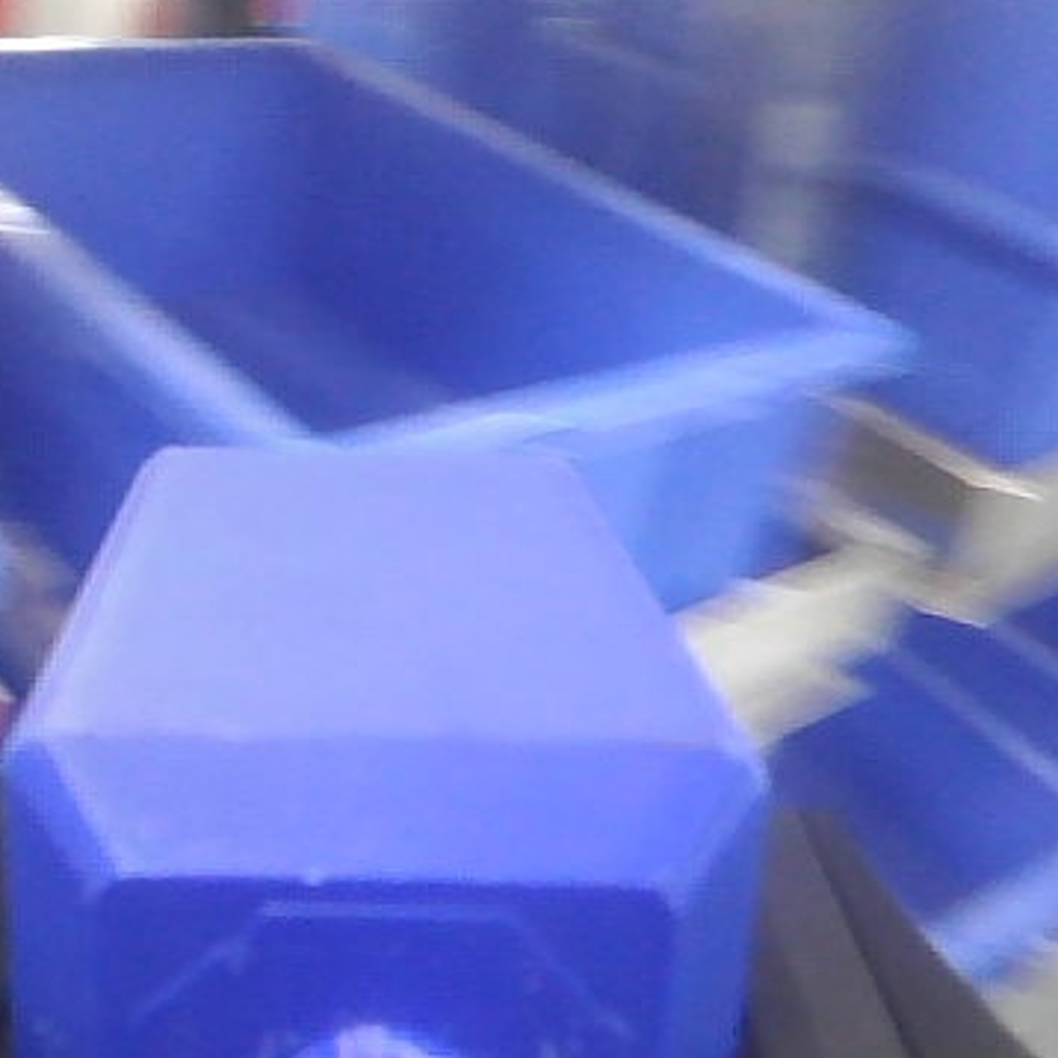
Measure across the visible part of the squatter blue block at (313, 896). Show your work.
Physical size ~ 4.3 cm
Opposite edges: (13, 891), (752, 905)
Apparent size = sqrt((752 - 13)**2 + (905 - 891)**2) = 739 px
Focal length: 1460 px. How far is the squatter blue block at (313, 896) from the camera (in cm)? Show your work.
Distance = focal length * physical size / apparent size = 1460 * 4.3 / 739 = 8.5 cm
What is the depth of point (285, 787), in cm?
8.2
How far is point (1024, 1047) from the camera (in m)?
0.09
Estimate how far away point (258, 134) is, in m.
1.01
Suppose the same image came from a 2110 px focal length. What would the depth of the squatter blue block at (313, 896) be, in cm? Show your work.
Distance = focal length * physical size / apparent size = 2110 * 4.3 / 739 = 12.3 cm
